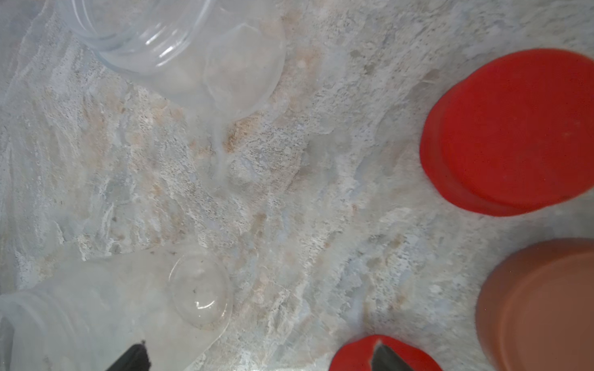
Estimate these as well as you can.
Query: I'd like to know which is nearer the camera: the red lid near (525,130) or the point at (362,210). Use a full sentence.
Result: Comparing the red lid near (525,130) and the point at (362,210), the smaller distance from the camera belongs to the red lid near (525,130).
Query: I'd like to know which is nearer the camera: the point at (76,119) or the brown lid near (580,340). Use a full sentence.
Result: Comparing the point at (76,119) and the brown lid near (580,340), the smaller distance from the camera belongs to the brown lid near (580,340).
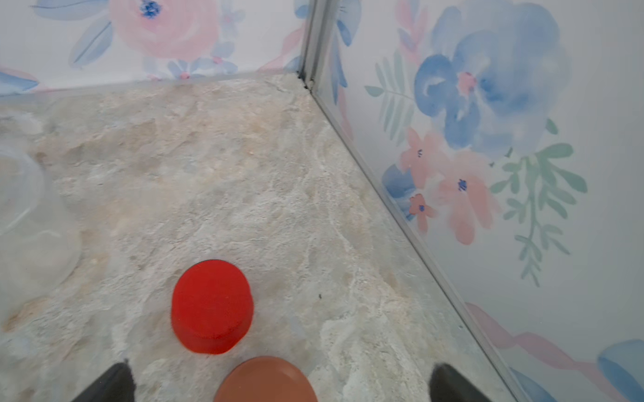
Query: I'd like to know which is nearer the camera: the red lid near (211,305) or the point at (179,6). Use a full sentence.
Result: Comparing the red lid near (211,305) and the point at (179,6), the smaller distance from the camera belongs to the red lid near (211,305).
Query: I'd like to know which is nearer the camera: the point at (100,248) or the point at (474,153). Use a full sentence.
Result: Comparing the point at (100,248) and the point at (474,153), the smaller distance from the camera belongs to the point at (100,248).
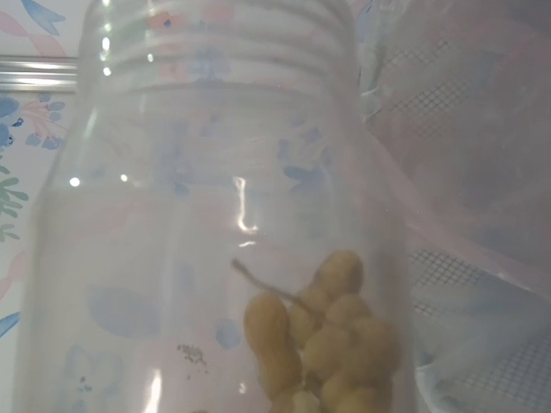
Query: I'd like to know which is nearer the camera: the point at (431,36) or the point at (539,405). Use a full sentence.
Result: Comparing the point at (431,36) and the point at (539,405), the smaller distance from the camera belongs to the point at (539,405).
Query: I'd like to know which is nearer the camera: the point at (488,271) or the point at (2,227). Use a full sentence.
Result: Comparing the point at (488,271) and the point at (2,227), the smaller distance from the camera belongs to the point at (488,271).
